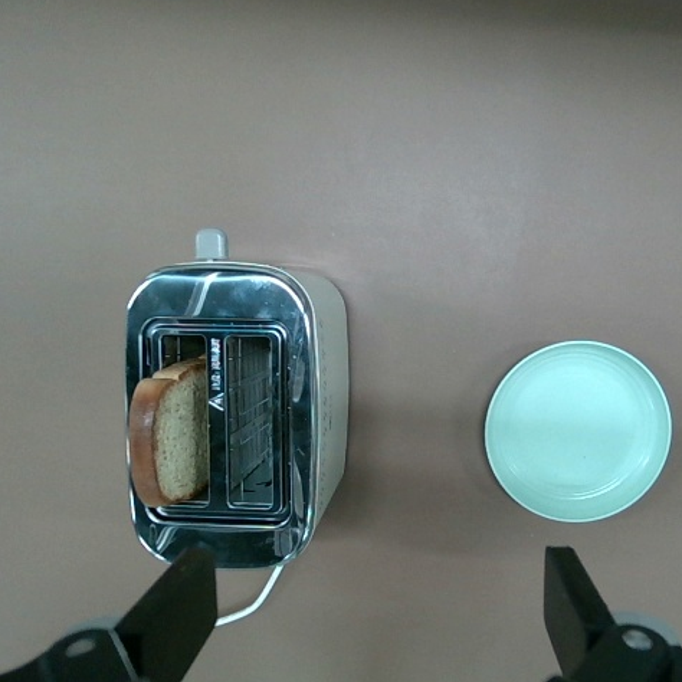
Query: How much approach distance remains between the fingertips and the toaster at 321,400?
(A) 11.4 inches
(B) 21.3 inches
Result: (A) 11.4 inches
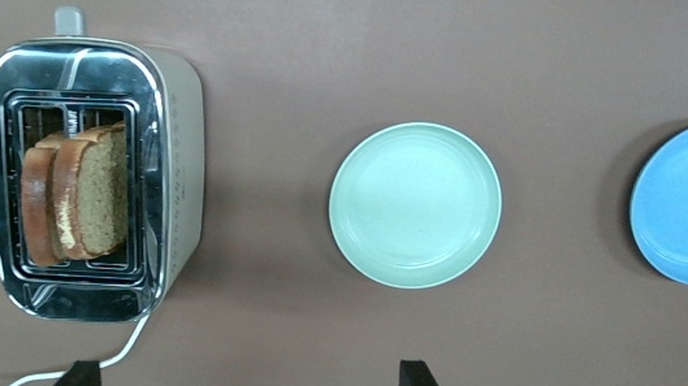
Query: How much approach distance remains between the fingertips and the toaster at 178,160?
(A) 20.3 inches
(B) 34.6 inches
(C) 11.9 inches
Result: (C) 11.9 inches
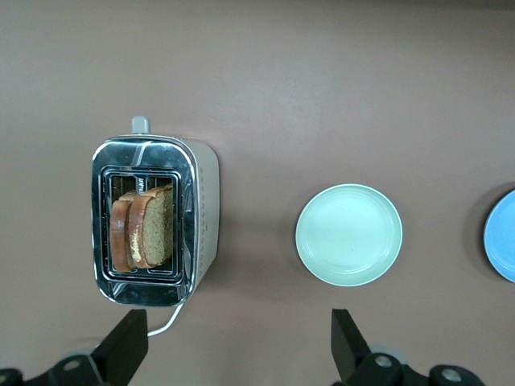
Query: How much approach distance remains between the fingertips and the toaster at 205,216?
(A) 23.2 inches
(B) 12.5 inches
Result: (B) 12.5 inches
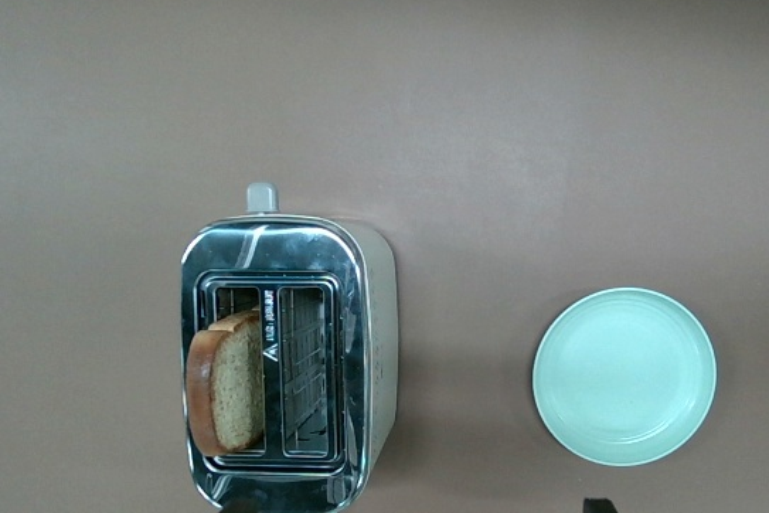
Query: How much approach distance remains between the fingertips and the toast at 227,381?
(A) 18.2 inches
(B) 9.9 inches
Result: (B) 9.9 inches
